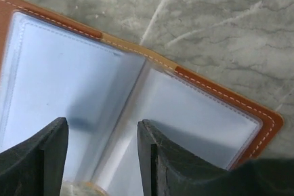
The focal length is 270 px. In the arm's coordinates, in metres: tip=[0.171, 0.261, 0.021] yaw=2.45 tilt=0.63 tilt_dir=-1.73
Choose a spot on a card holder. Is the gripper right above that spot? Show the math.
Card holder: pixel (54, 86)
Where the gripper would land: (112, 116)
Offset right in the picture ~ -0.032 m
Offset up in the picture ~ 0.018 m
Picture right, in the arm's axes = (cos(yaw), sin(yaw)) = (cos(2.45), sin(2.45)) = (-0.770, 0.638)
Picture up, in the arm's axes = (-sin(yaw), cos(yaw)) = (-0.638, -0.770)
Move = offset right * picture right + offset up * picture up = -0.032 * (-0.770, 0.638) + 0.018 * (-0.638, -0.770) = (0.013, -0.034) m
Goal = tip + move = (0.171, 0.261) + (0.013, -0.034) = (0.184, 0.227) m
Length of the move = sqrt(0.013**2 + (-0.034)**2) = 0.036 m
Lined up (within 0.02 m)? 0.036 >= 0.02, so no
